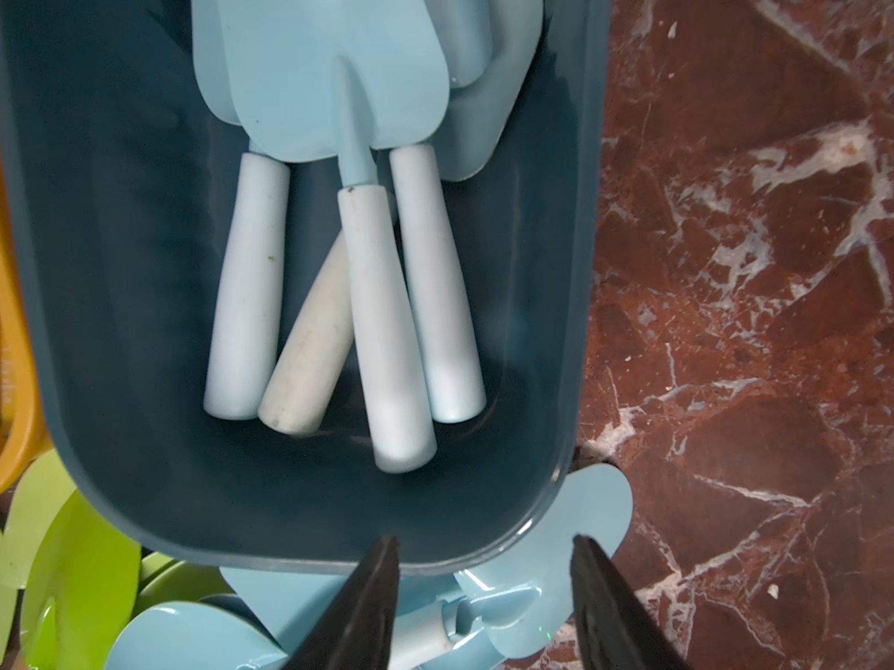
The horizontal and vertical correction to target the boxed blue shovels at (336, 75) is five centimetres left and ten centimetres up.
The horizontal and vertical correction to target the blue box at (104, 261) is thirteen centimetres left and five centimetres up.
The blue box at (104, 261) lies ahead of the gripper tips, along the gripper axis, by six centimetres.
